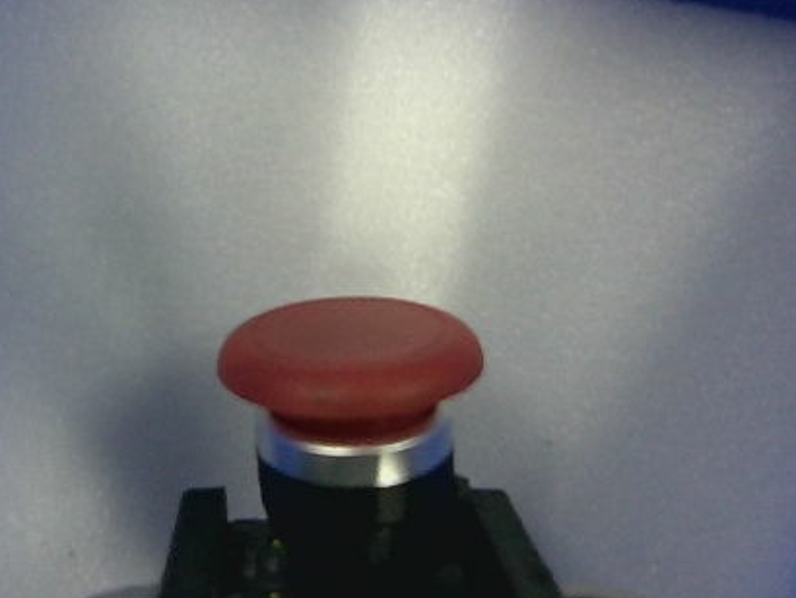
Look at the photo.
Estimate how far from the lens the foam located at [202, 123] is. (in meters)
0.159 m
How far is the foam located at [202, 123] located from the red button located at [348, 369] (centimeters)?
5.5 cm
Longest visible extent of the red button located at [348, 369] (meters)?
0.039 m
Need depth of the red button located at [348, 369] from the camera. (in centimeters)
12.8 cm
